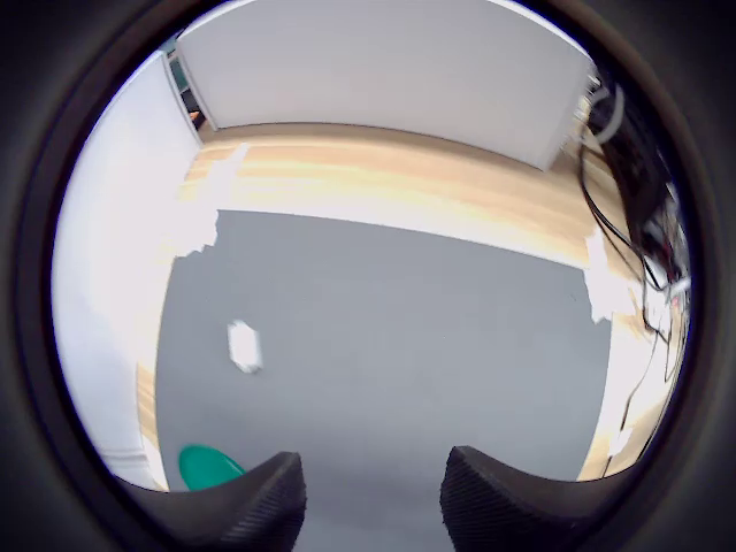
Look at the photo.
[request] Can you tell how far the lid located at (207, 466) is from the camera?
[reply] 176 millimeters
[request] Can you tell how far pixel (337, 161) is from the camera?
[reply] 251 millimeters
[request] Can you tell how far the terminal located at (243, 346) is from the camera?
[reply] 191 millimeters
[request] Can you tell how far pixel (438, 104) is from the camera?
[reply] 211 millimeters
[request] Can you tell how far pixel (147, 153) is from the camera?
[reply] 176 millimeters
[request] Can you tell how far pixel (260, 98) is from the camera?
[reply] 224 millimeters
